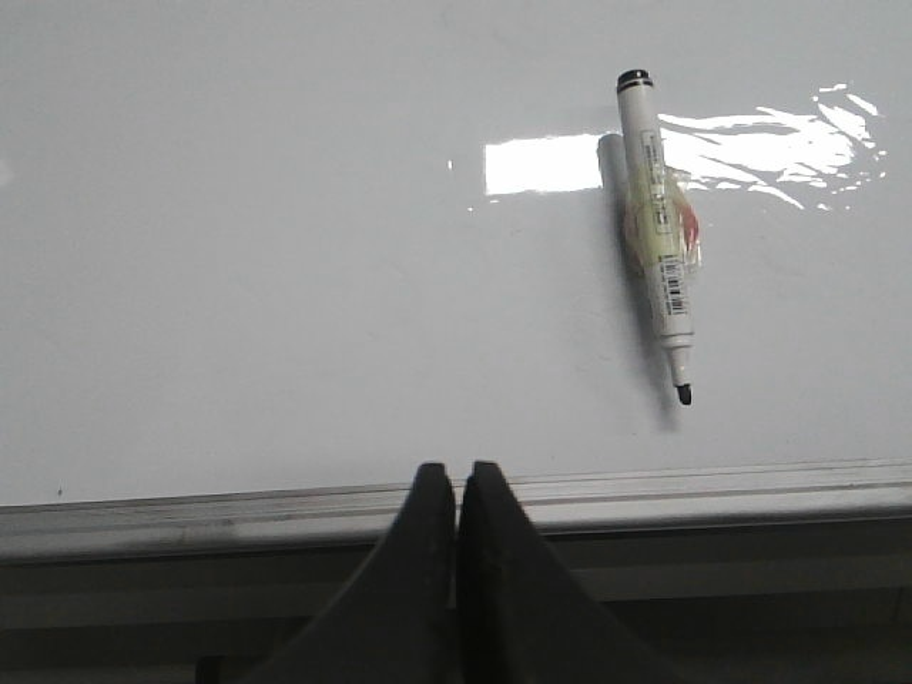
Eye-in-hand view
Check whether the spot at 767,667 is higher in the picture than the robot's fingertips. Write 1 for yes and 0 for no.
0
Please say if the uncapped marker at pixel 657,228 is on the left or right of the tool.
right
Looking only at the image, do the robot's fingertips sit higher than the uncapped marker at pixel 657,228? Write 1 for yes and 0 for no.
0
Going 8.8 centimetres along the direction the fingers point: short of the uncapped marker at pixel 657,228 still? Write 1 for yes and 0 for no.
1
